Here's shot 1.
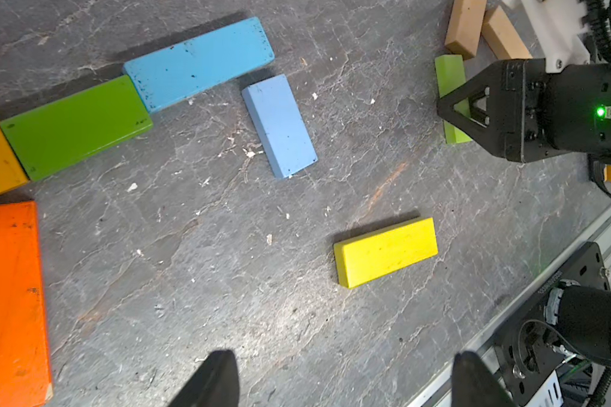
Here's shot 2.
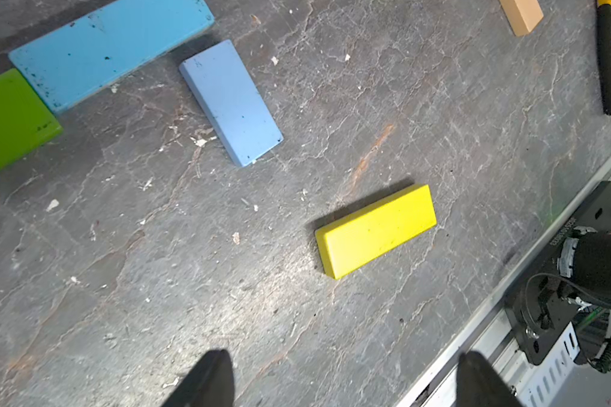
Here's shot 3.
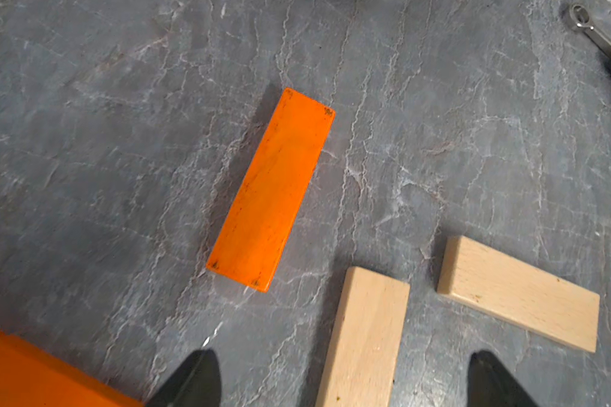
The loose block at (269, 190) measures 2.9 cm across.
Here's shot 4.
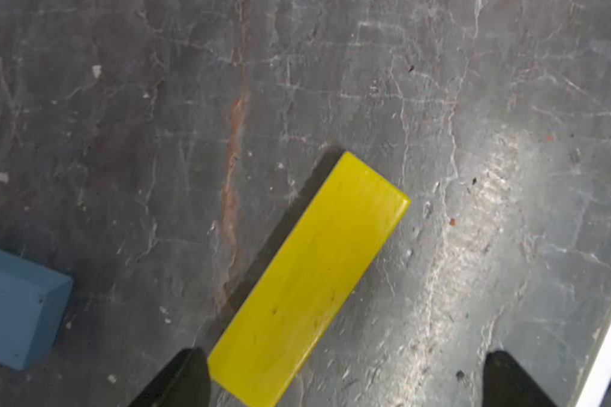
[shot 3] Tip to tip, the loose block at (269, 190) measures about 8.9 cm.
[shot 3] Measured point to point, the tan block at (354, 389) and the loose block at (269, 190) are 9.1 cm apart.
